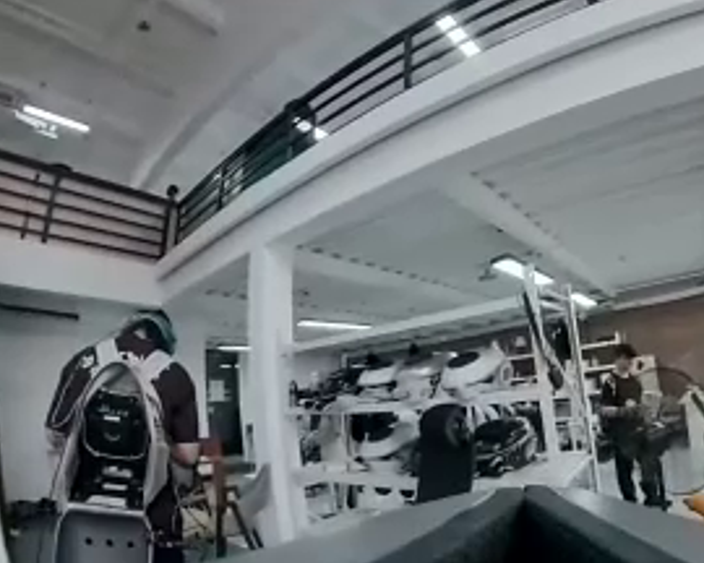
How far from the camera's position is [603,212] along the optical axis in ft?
9.78

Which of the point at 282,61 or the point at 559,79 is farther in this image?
the point at 282,61

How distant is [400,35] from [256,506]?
10.843 ft

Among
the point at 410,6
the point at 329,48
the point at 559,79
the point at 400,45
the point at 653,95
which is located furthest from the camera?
the point at 329,48

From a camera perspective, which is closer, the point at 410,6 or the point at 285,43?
the point at 285,43

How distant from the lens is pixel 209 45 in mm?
5656

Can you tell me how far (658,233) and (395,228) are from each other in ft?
9.30

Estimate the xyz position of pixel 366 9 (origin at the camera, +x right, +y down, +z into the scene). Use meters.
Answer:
(-0.068, -3.660, 4.961)

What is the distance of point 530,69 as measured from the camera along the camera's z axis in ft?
5.28

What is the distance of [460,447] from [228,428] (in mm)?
6042

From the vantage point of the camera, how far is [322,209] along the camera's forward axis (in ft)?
8.57

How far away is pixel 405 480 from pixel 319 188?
1.84 meters

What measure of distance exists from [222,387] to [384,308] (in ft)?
9.80

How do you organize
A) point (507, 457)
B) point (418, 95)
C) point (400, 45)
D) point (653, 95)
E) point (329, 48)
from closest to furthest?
point (653, 95) → point (507, 457) → point (418, 95) → point (400, 45) → point (329, 48)

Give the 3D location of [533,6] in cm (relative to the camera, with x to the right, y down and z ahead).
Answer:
(91.2, -166.0, 188.9)

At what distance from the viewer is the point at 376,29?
527.9 centimetres

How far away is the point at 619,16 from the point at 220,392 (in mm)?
6968

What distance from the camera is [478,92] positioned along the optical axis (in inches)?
72.22

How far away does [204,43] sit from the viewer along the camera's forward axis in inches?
218.92

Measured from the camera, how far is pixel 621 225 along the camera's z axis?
3177 mm

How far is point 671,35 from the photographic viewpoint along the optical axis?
3.715 feet

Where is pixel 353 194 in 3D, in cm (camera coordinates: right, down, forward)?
(-0.5, -51.7, 241.3)

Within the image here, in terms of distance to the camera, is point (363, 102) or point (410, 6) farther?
point (410, 6)
